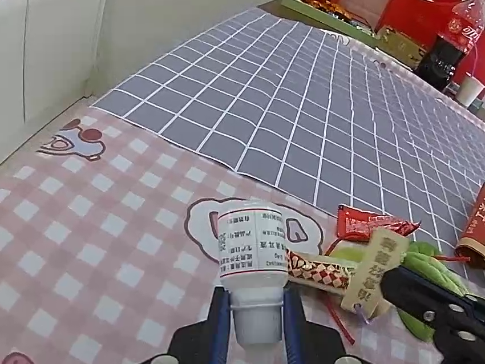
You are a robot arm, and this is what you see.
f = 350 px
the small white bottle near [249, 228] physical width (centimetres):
2
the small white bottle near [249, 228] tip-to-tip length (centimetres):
5
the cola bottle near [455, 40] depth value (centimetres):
76
